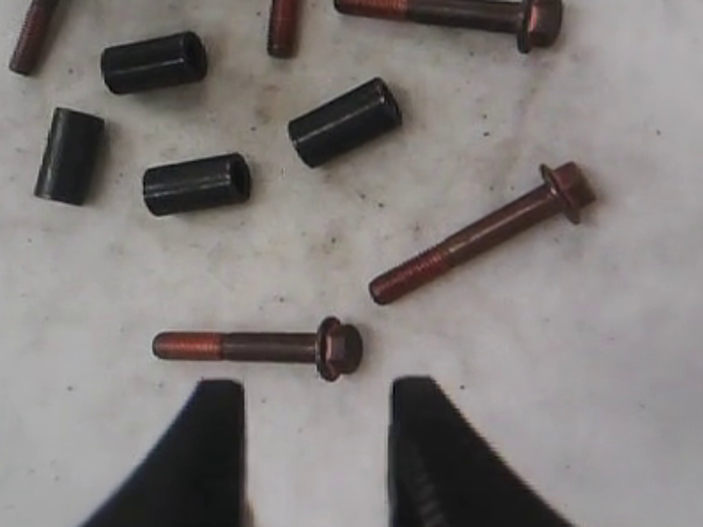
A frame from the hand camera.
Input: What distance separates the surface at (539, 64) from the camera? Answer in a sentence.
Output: The distance between the camera and the surface at (539, 64) comes out to 26.9 centimetres.
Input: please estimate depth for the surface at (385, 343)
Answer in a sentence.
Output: The distance from the camera to the surface at (385, 343) is 28.1 centimetres.
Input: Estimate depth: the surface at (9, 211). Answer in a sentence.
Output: The camera is separated from the surface at (9, 211) by 32.9 centimetres.
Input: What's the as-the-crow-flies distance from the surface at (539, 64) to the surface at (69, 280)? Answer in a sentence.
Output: The real-world distance between the surface at (539, 64) and the surface at (69, 280) is approximately 18.4 centimetres.
